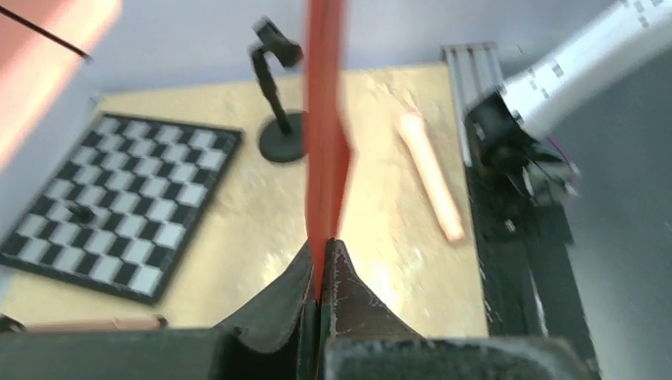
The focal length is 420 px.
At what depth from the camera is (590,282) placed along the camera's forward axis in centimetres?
51.3

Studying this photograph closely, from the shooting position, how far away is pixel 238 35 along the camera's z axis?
2.531 ft

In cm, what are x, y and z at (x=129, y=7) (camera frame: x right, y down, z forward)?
(-36.2, -32.1, 73.6)

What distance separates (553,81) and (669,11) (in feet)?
0.381

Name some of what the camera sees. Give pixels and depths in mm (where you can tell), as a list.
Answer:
- page (327, 84)
- small black mic stand (278, 134): 721 mm

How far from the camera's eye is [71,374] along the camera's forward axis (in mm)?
32

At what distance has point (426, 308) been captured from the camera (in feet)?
1.765

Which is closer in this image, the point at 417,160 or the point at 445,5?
the point at 417,160

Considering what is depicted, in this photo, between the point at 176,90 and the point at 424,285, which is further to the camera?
the point at 176,90

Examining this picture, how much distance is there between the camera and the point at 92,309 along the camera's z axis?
614 mm

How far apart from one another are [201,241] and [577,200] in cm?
54.8

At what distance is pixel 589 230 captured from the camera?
549 millimetres

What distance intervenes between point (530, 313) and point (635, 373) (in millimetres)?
118

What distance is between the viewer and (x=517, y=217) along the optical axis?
1.881 ft

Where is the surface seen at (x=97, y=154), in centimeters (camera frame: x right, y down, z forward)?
(-42.6, -6.4, 76.2)

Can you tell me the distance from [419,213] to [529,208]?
0.498 feet

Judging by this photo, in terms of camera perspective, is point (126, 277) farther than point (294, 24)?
No

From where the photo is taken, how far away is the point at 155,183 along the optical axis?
2.299 feet
